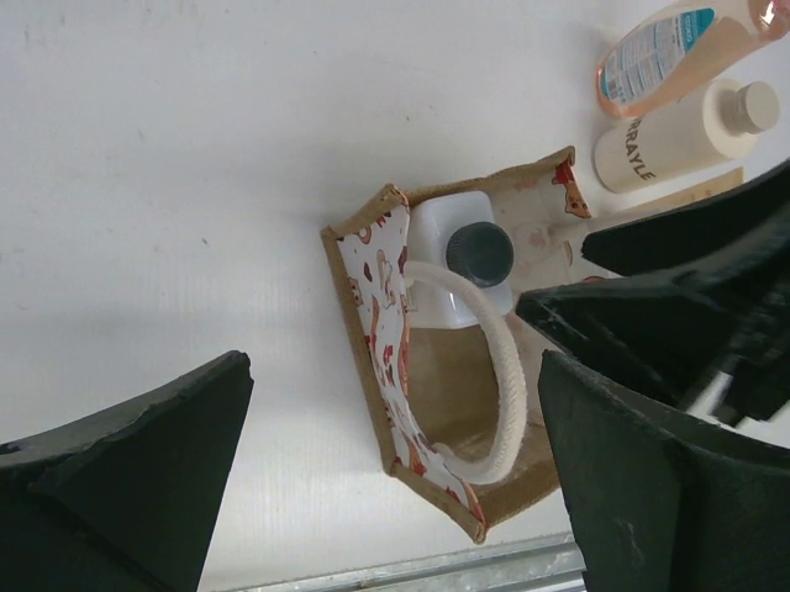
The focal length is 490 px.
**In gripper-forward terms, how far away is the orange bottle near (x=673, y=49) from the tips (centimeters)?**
36.9 cm

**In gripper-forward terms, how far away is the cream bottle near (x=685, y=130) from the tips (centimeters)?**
29.5 cm

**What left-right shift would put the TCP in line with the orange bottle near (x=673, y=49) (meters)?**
Right: 0.244 m

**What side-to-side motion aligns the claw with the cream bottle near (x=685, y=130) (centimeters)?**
Right: 24.4 cm

